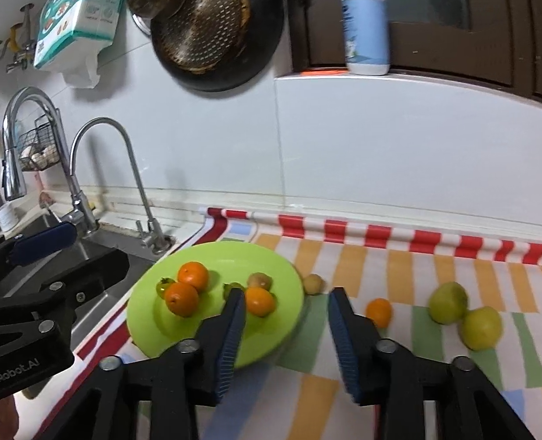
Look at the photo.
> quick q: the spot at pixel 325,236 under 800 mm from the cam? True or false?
true
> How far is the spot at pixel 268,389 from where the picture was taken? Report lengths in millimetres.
That's 221 mm.
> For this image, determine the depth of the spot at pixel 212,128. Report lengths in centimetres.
It's 42.5 cm away.
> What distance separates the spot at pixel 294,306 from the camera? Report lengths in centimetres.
It's about 29.5 cm away.
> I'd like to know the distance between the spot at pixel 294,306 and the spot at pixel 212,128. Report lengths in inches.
I get 12.1 in.
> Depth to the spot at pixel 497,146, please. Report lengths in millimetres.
265 mm.
